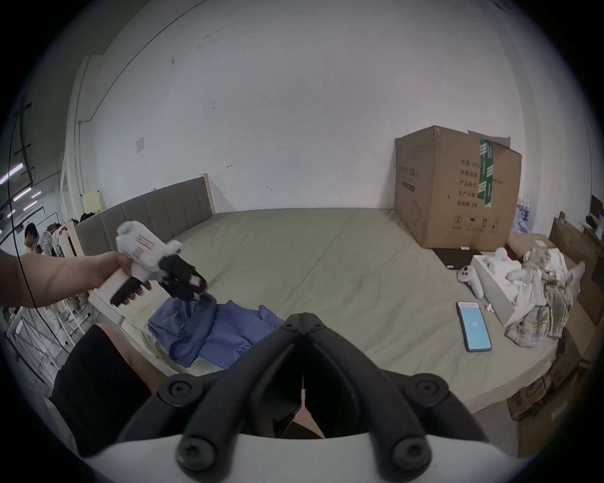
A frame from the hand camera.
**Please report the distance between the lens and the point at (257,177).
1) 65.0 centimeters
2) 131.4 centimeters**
2

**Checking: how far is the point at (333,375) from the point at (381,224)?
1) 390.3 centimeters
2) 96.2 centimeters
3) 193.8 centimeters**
2

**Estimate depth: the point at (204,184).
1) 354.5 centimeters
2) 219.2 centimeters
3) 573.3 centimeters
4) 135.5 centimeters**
4

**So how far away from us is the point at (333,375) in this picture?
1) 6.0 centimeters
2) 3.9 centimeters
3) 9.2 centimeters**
1

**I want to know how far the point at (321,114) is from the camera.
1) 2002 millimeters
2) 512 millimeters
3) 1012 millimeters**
3

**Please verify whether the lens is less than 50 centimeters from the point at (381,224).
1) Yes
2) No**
2

